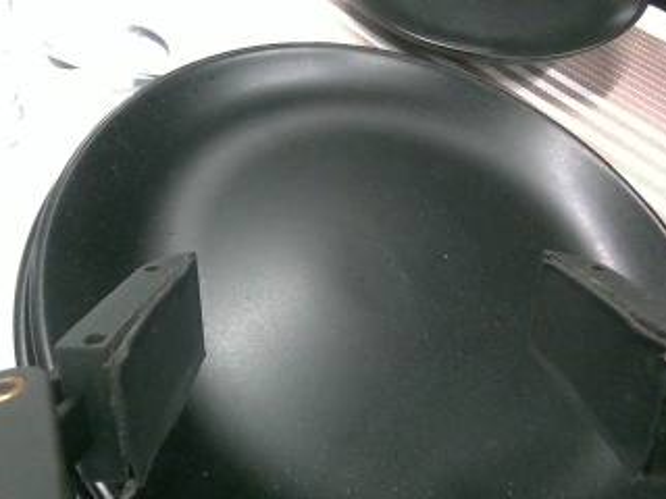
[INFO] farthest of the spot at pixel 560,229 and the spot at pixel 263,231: spot at pixel 560,229
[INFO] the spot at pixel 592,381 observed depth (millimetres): 82
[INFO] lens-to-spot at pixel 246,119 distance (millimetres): 178
